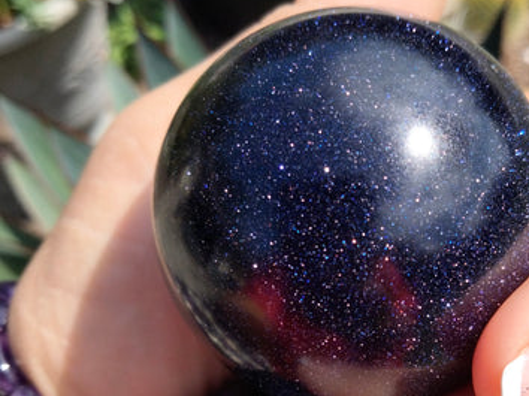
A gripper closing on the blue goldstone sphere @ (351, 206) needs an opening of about 0.04 m.
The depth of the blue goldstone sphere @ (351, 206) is 0.16 m.
